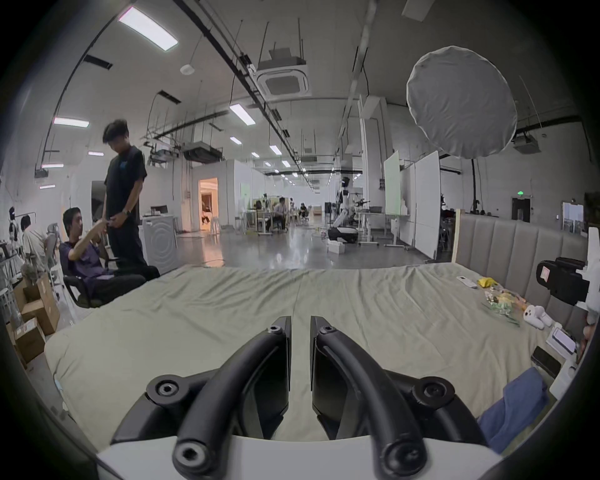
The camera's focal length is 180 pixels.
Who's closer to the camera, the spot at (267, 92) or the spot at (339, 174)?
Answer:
The spot at (267, 92)
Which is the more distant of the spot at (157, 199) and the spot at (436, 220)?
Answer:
The spot at (157, 199)
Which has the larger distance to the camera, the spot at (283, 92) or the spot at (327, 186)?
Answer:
The spot at (327, 186)
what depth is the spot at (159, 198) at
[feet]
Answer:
About 18.1 feet
